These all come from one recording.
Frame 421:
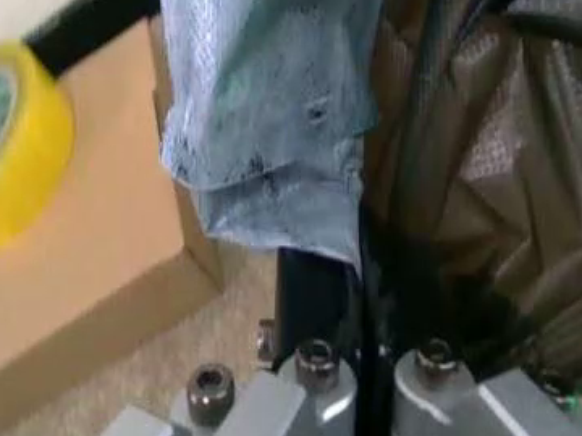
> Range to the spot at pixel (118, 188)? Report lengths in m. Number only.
0.373
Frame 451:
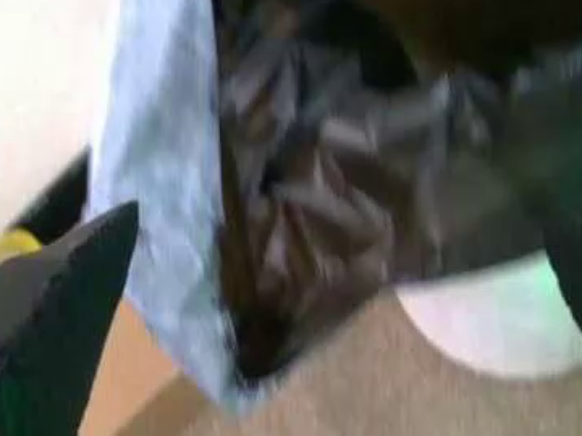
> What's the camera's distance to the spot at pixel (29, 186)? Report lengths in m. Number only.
0.577
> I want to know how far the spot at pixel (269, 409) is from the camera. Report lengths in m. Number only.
0.450
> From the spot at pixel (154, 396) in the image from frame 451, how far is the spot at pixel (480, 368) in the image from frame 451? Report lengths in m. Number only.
0.259
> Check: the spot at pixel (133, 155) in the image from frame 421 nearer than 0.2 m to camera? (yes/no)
No
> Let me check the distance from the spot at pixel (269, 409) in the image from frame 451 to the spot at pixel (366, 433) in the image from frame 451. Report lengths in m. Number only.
0.088
